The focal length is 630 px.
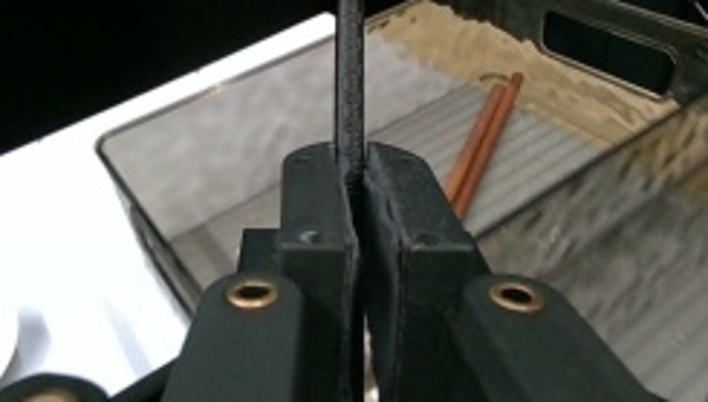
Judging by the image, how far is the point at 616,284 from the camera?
24.4cm

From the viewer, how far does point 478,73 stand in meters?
0.42

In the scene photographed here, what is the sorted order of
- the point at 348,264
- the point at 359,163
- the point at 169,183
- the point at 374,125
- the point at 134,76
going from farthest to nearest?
the point at 134,76 → the point at 374,125 → the point at 169,183 → the point at 359,163 → the point at 348,264

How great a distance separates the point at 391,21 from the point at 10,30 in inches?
28.23

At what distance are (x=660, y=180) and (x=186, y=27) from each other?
2.968 feet

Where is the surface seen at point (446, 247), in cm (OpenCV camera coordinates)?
(1.0, 0.5, 7.5)

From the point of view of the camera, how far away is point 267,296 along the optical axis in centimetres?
7.0

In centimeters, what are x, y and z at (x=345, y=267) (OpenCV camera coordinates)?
(-0.1, 0.8, 7.5)

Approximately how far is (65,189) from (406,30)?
0.23 m

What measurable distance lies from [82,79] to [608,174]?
2.928 ft

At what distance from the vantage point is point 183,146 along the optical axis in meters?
0.31

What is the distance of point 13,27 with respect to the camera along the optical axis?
0.83m

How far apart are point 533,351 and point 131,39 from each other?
1024mm

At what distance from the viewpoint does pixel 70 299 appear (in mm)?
307

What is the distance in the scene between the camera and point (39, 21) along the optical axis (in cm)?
85.5

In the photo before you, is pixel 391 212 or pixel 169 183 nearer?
pixel 391 212

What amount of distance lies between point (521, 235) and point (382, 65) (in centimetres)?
16.8

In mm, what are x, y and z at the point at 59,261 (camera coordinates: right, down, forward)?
(-159, 33, 327)

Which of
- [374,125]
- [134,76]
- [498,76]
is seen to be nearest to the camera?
[374,125]

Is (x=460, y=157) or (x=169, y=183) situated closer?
(x=169, y=183)

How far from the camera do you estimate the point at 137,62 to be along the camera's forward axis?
3.275 ft

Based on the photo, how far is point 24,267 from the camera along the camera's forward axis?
1.068 feet

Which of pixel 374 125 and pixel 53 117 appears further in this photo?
pixel 53 117
